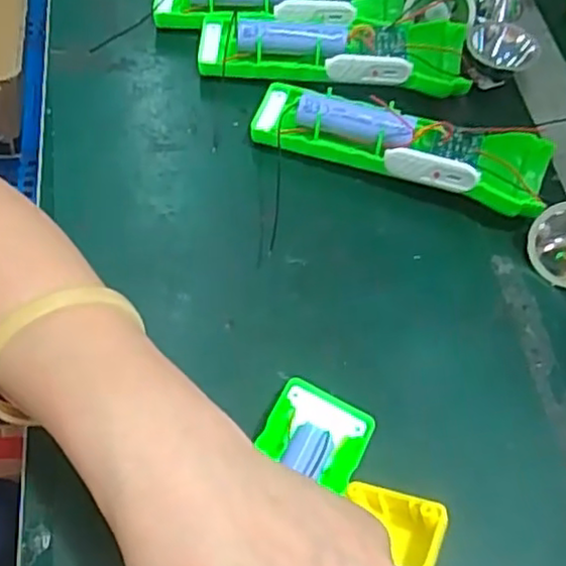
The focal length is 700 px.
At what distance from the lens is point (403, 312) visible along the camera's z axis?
14.26 inches

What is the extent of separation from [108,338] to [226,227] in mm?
165

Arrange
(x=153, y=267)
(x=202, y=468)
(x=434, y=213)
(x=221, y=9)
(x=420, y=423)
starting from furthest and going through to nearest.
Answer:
1. (x=221, y=9)
2. (x=434, y=213)
3. (x=153, y=267)
4. (x=420, y=423)
5. (x=202, y=468)

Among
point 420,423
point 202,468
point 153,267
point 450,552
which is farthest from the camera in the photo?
point 153,267

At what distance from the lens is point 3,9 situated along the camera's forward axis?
0.796 m

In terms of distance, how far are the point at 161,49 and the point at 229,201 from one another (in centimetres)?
13.5

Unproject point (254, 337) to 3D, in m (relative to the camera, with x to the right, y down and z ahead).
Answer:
(-0.015, 0.028, 0.345)

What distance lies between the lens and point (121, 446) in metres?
0.196

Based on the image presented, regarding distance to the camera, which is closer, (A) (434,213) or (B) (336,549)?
(B) (336,549)

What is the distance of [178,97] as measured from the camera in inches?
17.11

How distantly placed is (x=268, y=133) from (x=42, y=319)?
8.45 inches

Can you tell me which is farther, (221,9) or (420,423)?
(221,9)

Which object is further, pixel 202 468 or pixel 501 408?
pixel 501 408

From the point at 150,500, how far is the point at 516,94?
37.3cm

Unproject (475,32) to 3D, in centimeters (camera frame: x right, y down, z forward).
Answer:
(12.0, -15.6, 45.8)

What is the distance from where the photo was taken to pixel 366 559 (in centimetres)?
20.5

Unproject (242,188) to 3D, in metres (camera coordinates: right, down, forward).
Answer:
(-0.024, -0.053, 0.398)

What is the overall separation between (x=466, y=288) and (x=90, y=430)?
23.6cm

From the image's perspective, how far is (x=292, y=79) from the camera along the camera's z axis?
0.438 metres

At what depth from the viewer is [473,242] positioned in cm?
39.6

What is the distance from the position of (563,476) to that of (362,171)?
0.627 ft

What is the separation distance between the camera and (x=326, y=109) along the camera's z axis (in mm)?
396

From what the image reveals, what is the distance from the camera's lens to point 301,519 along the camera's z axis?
0.199 meters
